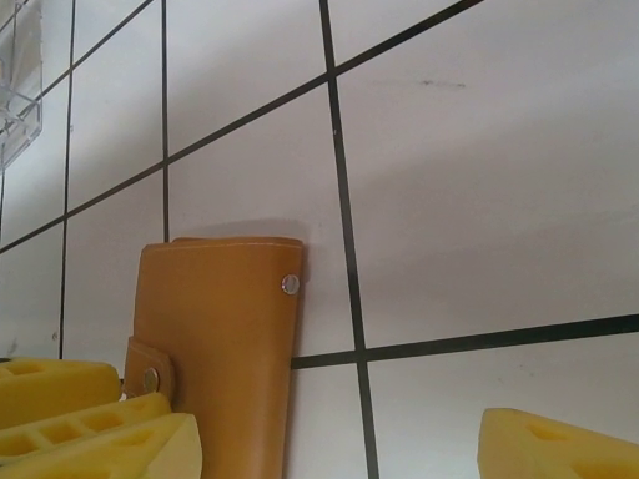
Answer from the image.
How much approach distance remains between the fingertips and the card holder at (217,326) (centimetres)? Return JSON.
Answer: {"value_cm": 7.2}
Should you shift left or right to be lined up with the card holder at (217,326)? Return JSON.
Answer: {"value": "left"}
